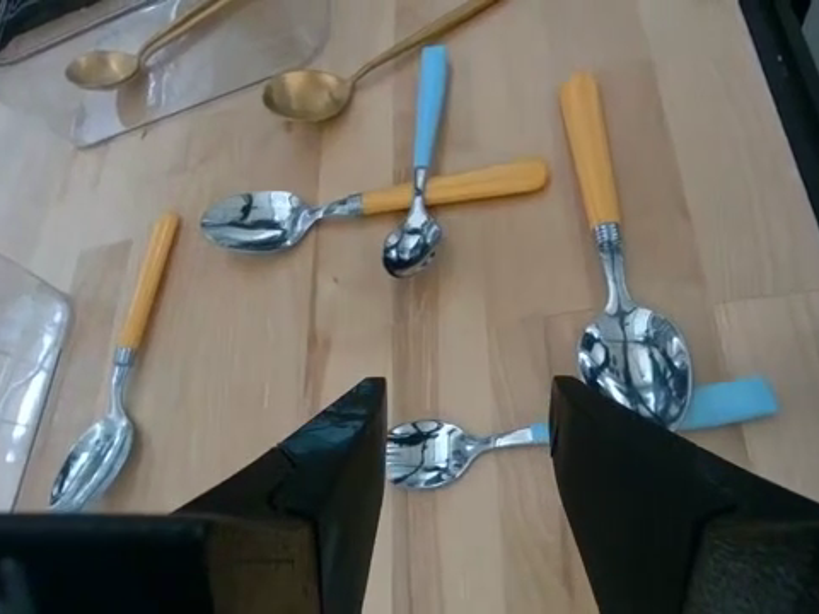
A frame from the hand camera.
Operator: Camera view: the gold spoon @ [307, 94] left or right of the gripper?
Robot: left
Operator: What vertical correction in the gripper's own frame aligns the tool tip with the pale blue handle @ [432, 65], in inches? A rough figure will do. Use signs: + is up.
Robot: 3
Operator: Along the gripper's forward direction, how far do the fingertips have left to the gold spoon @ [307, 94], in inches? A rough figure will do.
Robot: 10
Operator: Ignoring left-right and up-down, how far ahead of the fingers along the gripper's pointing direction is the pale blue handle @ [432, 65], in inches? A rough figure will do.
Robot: 10
